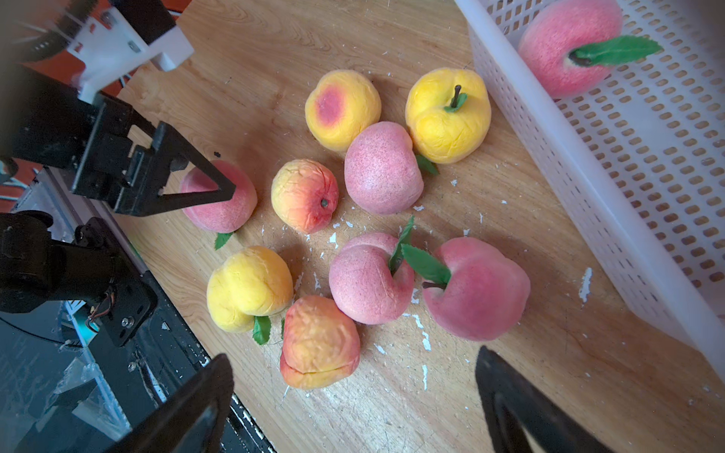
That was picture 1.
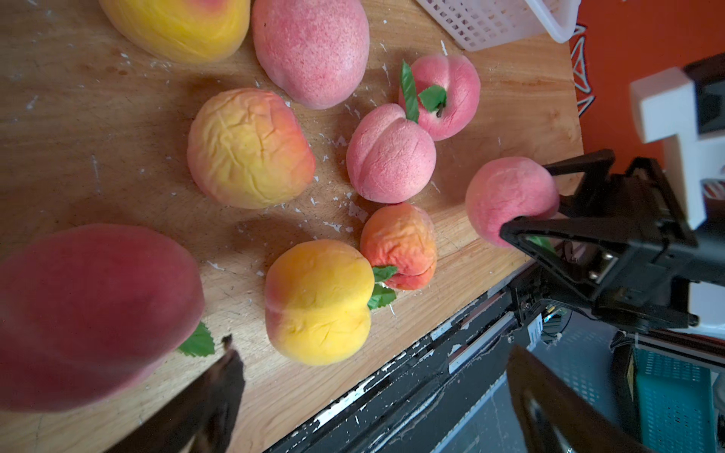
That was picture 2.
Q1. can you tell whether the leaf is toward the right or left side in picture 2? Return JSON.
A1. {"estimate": "left"}

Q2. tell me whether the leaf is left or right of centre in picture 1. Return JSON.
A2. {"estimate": "right"}

